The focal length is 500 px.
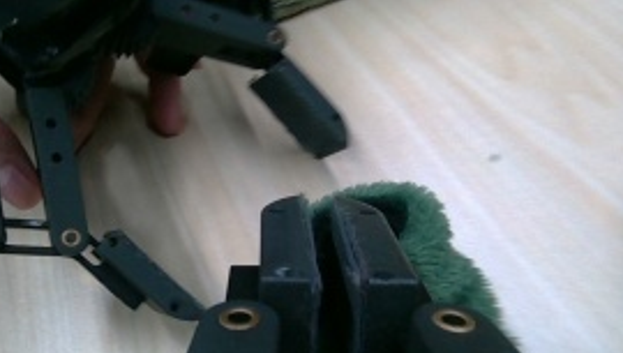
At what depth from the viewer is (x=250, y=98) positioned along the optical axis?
235mm

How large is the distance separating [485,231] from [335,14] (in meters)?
0.142

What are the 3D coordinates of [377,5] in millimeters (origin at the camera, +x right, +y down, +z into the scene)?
(33, -88, 267)

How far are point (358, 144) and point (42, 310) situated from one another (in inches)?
5.49

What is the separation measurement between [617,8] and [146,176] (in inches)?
8.95

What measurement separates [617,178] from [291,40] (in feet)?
0.506

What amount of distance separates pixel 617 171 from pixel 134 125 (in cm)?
19.9

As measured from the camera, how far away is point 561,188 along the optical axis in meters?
0.190

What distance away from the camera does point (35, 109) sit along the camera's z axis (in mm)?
138

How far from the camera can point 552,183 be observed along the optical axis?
7.52 inches

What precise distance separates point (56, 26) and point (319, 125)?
9.4cm

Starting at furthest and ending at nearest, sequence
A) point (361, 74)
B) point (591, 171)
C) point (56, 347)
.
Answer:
1. point (361, 74)
2. point (591, 171)
3. point (56, 347)

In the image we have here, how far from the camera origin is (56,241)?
0.442 ft

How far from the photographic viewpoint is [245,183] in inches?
8.04

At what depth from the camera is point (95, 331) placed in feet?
0.558

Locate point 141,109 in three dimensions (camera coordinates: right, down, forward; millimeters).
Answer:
(-82, -32, 238)

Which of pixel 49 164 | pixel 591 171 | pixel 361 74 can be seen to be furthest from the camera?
pixel 361 74

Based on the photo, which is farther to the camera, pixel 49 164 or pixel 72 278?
pixel 72 278

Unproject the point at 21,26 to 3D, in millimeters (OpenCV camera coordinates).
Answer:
(-81, -42, 135)

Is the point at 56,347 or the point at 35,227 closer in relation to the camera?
the point at 35,227

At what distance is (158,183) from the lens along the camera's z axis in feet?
0.684

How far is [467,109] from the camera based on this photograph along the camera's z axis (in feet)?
0.712

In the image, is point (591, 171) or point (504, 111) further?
point (504, 111)
